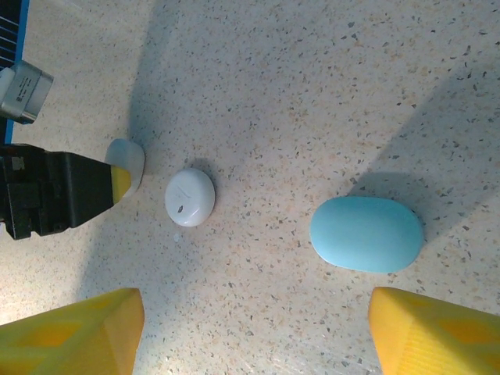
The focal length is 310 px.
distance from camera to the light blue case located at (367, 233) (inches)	6.4
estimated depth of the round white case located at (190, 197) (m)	0.247
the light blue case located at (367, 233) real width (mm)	40
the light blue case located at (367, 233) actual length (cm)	5.8
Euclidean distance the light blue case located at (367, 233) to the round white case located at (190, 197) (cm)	14.1
